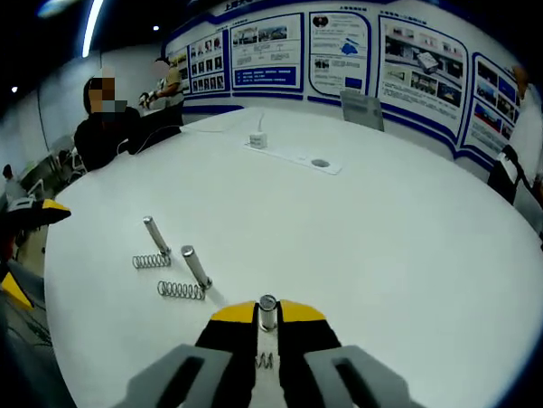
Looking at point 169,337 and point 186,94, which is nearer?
point 169,337

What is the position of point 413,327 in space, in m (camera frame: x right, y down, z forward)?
(0.150, 0.127, 0.124)

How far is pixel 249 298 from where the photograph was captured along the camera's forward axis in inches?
6.66

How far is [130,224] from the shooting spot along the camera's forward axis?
0.25m

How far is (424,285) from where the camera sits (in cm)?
16.3

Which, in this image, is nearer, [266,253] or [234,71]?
[266,253]

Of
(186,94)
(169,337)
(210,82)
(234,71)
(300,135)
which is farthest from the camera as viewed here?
(186,94)

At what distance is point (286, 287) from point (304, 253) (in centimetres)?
4.9

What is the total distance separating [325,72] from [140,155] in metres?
2.00

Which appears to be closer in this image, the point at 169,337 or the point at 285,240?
the point at 169,337

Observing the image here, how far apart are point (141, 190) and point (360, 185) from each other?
1.449 feet

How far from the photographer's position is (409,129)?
1452 millimetres

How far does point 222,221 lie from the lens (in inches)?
10.18

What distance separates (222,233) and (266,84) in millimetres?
2518

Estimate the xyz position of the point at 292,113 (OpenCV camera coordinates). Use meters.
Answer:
(0.108, -0.471, 0.906)

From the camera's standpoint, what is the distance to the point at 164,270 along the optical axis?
7.37 inches

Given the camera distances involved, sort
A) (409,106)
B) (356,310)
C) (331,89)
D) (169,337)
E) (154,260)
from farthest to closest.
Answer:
(331,89) > (409,106) > (154,260) > (356,310) > (169,337)

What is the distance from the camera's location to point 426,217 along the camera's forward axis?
264 millimetres

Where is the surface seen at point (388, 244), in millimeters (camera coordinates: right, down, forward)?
(161, 54, 220)

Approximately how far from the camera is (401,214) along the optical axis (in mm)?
270

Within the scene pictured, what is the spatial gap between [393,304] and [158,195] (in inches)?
15.64

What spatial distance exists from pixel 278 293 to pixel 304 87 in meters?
2.31

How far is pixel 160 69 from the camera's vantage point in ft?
9.47
